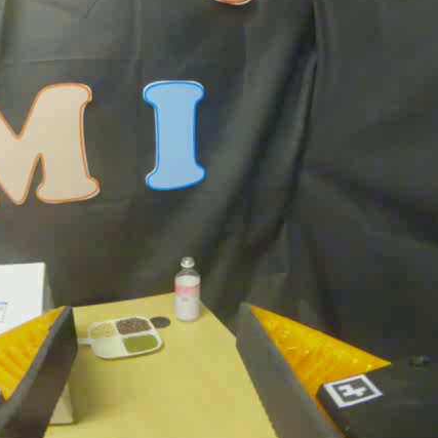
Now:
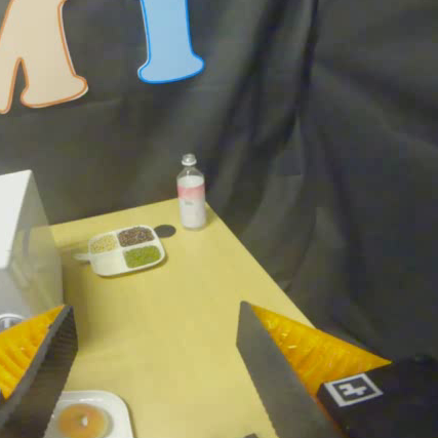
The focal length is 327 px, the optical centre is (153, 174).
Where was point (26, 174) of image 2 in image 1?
[40, 267]
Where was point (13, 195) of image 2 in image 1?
[32, 287]
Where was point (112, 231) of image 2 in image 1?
[110, 320]
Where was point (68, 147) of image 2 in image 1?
[76, 241]
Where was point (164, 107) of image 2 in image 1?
[166, 211]
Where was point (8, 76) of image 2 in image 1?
[27, 169]
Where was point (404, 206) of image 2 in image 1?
[382, 295]
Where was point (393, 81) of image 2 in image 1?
[375, 185]
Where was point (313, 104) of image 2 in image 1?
[301, 206]
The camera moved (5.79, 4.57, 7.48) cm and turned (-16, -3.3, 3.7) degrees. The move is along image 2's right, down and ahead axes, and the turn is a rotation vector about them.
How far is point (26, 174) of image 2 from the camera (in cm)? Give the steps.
Match in image 1: (40, 267)
Lens distortion: too large to triangulate
Estimated depth ≈ 57.3 cm
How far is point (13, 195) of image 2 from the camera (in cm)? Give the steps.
Match in image 1: (32, 287)
Lens distortion: too large to triangulate
Estimated depth ≈ 49.7 cm
